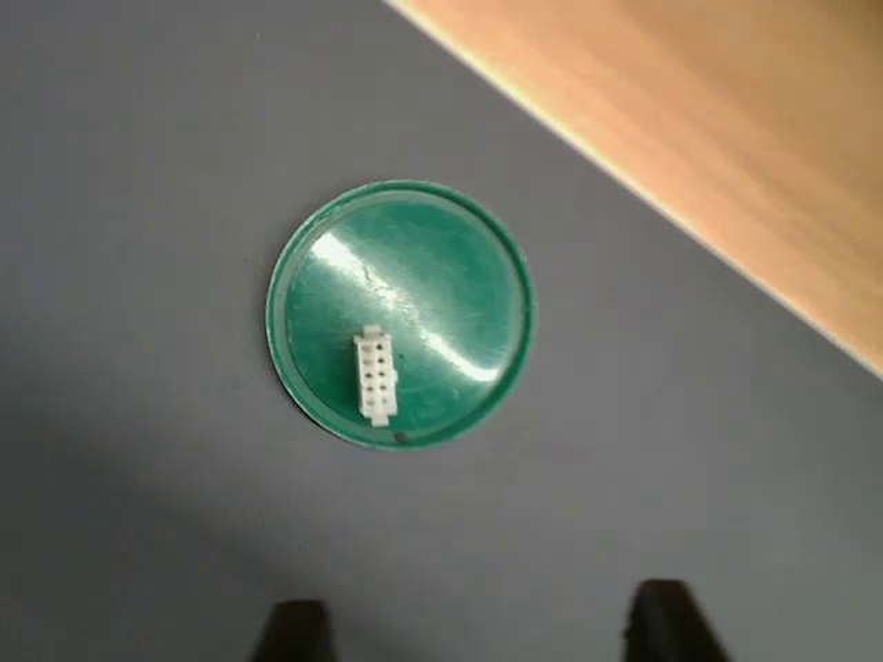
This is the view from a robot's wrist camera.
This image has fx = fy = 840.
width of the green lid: 93 mm
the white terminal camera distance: 268 mm
